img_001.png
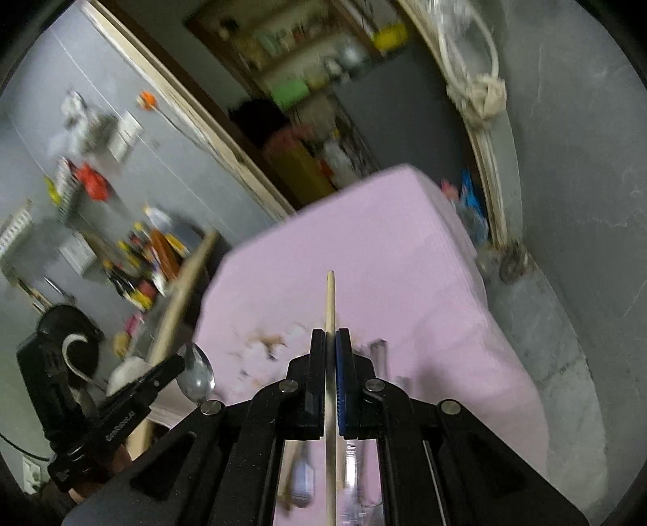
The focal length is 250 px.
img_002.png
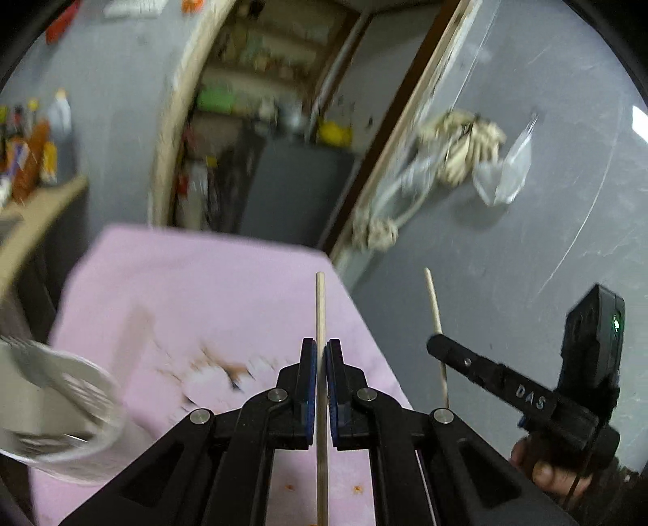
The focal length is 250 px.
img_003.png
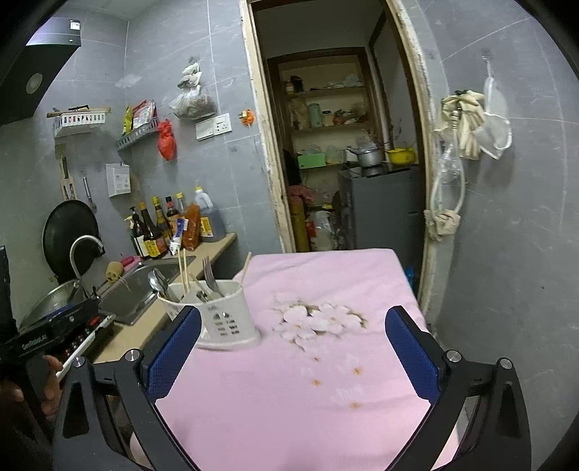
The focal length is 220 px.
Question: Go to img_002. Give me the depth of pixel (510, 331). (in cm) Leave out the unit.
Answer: 53

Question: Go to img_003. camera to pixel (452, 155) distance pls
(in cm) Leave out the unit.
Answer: 62

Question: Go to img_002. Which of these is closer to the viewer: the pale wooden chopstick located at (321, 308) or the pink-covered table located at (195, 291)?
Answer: pale wooden chopstick

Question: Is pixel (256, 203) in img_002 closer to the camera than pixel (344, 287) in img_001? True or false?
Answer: False

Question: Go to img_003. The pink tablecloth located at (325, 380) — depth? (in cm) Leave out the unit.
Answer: 30

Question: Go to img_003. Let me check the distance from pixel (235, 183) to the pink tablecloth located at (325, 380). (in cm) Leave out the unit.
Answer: 86

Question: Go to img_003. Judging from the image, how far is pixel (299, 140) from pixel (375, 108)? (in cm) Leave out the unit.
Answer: 81

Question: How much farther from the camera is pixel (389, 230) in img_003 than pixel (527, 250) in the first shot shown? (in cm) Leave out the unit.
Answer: 51

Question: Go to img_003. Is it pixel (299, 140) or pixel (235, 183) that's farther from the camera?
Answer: pixel (299, 140)

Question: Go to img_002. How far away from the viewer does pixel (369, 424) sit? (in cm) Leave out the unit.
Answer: 7

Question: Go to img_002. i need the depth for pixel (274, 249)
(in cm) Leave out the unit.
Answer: 48

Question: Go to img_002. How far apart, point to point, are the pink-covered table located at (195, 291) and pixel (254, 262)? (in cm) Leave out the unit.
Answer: 13

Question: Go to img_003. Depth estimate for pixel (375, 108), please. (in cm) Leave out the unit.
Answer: 168

